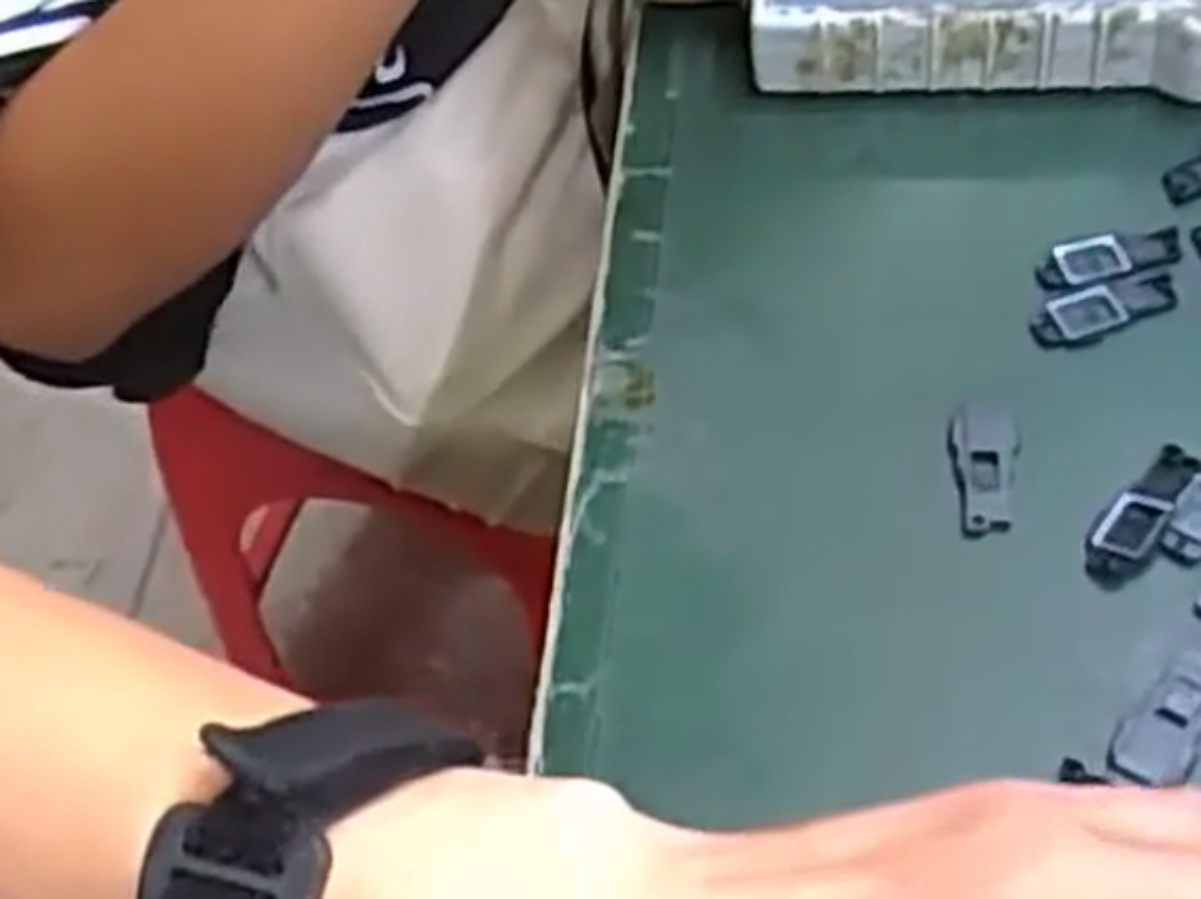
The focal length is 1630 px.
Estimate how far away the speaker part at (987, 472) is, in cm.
39.4
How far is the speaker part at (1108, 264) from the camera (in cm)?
44.0
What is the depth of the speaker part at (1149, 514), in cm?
38.2
